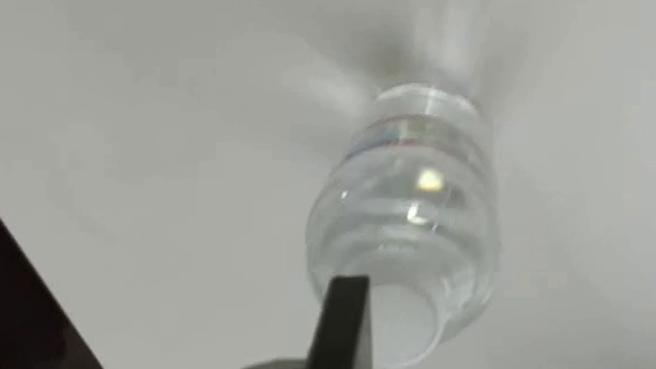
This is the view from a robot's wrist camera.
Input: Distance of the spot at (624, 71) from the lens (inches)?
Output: It's about 15.0 inches away.
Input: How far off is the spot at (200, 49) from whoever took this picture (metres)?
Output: About 0.411 metres from the camera.
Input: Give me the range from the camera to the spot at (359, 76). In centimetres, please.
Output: I'd estimate 40.3 centimetres.
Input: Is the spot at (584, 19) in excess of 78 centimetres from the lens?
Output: no
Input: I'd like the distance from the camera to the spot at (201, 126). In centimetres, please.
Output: I'd estimate 42.3 centimetres.
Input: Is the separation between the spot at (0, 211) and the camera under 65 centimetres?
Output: yes
